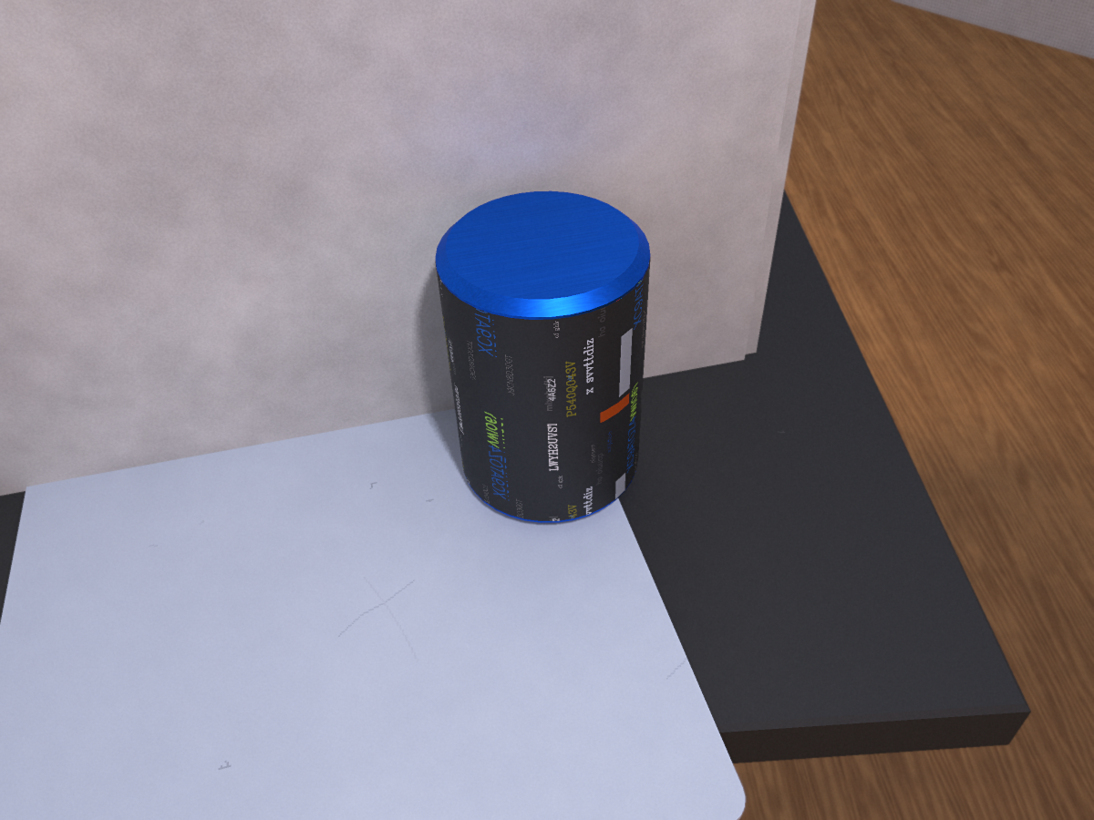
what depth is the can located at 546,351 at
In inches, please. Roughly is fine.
12 inches.

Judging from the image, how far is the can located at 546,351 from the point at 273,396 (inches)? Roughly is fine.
6 inches.

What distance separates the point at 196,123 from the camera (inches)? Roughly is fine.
12 inches.

